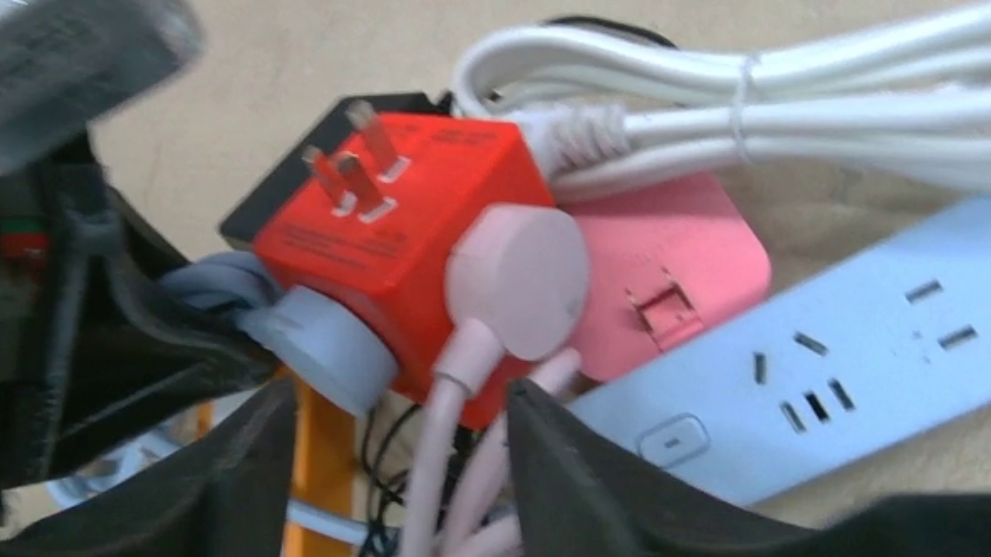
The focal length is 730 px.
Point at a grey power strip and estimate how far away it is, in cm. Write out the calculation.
Position in the image: (958, 314)
Endpoints: (826, 272), (898, 440)
Apparent span = sqrt((898 - 826)^2 + (440 - 272)^2) = 183 px
Real span ≈ 4.4 cm
Distance = focal length * real span / apparent span = 730 * 4.4 / 183 = 17.6 cm
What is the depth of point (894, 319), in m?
0.179
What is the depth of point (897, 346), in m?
0.177
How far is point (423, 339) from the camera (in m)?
0.180
